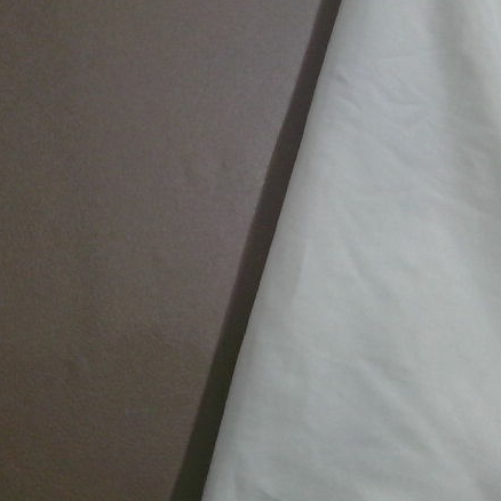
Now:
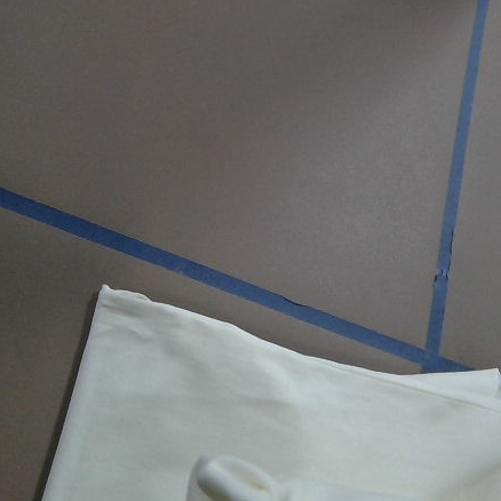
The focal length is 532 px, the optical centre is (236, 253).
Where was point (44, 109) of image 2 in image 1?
out of view
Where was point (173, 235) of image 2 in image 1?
out of view
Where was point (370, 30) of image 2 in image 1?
out of view
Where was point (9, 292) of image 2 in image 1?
out of view
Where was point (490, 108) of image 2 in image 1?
out of view
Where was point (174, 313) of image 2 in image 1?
out of view
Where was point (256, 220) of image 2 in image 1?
out of view
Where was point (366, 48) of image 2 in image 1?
out of view
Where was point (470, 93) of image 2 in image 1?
out of view
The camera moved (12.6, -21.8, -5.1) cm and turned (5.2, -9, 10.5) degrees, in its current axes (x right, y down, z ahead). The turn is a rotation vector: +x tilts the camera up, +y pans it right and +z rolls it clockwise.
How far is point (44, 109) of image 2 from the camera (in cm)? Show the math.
Match in image 1: out of view, so can't triangulate
Depth by eye: about 31.3 cm
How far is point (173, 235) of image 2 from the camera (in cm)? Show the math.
Match in image 1: out of view, so can't triangulate
Depth by eye: about 31.2 cm
